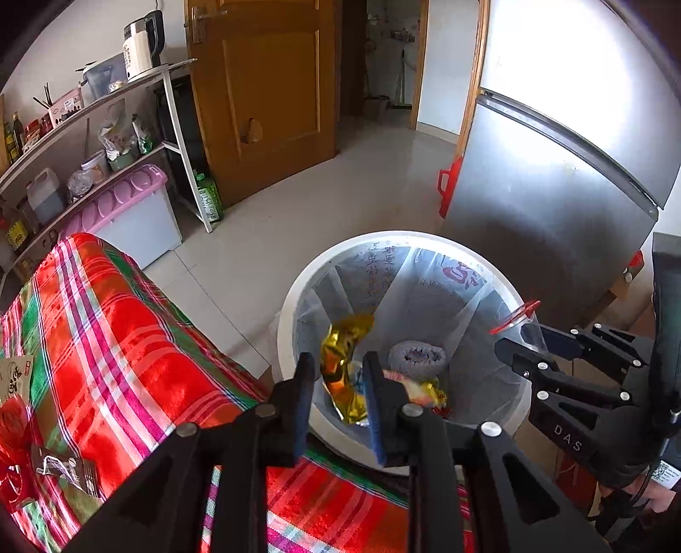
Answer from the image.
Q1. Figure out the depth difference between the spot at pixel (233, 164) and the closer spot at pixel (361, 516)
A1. around 35.4 inches

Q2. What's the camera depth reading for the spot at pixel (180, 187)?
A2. around 40.0 inches

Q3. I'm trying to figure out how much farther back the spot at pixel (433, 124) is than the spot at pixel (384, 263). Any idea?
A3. around 61.6 inches

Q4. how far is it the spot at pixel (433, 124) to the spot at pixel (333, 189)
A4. around 57.7 inches

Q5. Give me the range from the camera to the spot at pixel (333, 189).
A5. around 47.8 inches

